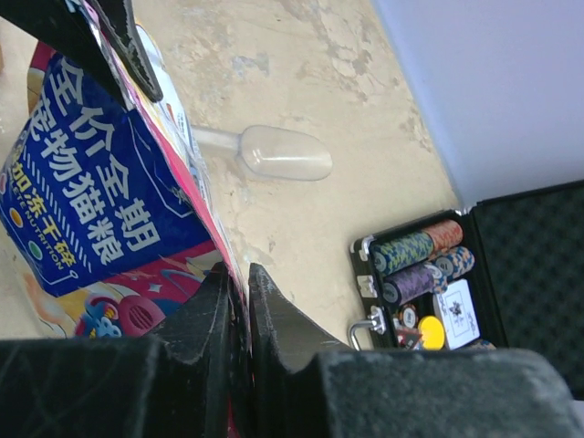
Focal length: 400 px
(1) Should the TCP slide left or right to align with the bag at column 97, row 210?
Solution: Left.
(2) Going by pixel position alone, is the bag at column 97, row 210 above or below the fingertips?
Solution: Above.
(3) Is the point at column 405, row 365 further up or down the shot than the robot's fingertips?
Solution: Down.
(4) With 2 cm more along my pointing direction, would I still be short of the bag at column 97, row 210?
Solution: Yes.
